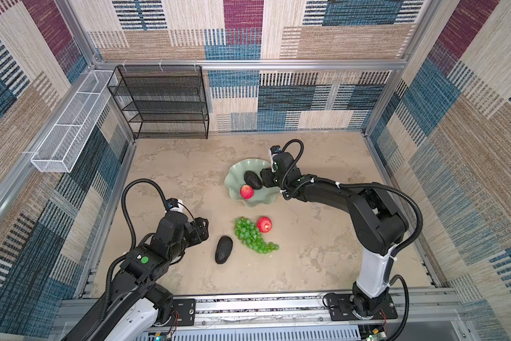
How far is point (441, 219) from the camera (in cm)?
82.2
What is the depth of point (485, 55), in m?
0.657
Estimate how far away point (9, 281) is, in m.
0.604
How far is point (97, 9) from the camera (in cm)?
81.7
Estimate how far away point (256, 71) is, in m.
1.020
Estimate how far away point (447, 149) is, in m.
0.788
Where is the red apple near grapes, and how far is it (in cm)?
(264, 224), 87.8 cm
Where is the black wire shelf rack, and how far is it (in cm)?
(157, 102), 112.2 cm
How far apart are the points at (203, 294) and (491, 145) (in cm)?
92.1
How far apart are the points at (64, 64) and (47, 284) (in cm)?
68.4
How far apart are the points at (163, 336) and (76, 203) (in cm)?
51.7
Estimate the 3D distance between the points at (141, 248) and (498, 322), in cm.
94.0
